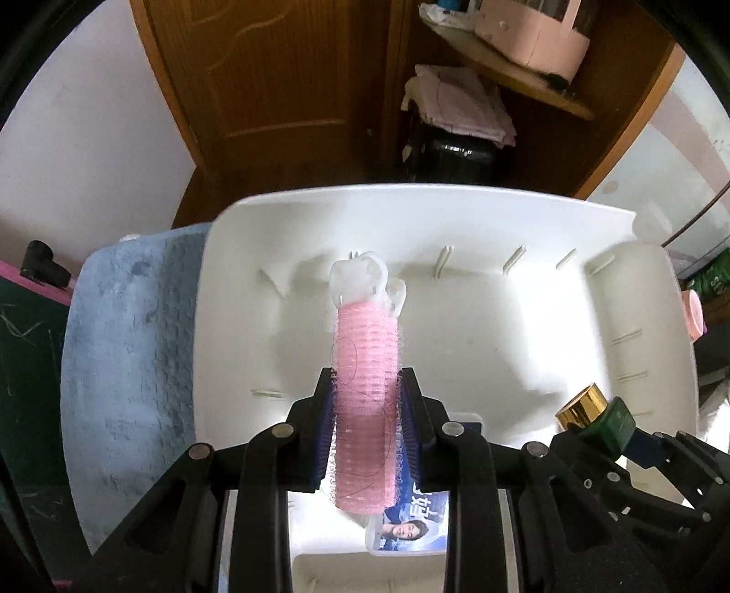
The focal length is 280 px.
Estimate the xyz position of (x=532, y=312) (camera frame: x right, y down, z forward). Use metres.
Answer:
(0.132, 0.006, 0.194)

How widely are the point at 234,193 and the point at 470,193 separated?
1154 millimetres

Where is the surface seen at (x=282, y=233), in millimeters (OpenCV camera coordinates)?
(-43, -37, 138)

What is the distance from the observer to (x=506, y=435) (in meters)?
0.163

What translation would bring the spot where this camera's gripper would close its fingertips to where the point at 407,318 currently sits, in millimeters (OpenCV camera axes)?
(28, -26, 59)

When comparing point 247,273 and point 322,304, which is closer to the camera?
point 247,273

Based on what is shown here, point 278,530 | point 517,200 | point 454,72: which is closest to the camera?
point 278,530

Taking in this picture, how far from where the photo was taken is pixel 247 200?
117mm

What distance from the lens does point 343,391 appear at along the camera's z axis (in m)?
0.103

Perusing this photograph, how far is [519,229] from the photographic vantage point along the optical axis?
155 millimetres

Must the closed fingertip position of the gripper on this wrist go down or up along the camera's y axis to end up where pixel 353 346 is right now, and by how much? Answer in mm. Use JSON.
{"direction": "up", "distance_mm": 20}

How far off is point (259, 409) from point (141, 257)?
0.201 metres

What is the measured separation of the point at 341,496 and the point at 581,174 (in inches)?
26.49

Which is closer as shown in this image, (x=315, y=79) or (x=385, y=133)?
(x=315, y=79)

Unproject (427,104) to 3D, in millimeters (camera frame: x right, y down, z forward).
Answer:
(162, -525, 582)

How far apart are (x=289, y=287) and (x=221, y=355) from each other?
8.4cm

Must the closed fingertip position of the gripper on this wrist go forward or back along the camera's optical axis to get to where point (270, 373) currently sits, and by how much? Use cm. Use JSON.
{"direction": "forward", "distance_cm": 2.9}

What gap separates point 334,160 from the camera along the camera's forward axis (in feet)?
3.561

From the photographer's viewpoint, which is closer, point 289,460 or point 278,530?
point 278,530

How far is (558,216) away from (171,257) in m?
0.302

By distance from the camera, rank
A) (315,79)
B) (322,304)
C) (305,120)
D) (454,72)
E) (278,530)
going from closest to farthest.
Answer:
1. (278,530)
2. (322,304)
3. (454,72)
4. (315,79)
5. (305,120)

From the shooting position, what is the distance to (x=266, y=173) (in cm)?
105.8

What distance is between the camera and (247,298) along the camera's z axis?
5.39 inches

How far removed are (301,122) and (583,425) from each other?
1.193m

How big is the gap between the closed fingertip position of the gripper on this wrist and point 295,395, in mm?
60

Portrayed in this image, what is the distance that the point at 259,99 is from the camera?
78.5cm

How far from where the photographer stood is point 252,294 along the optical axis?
0.143 metres
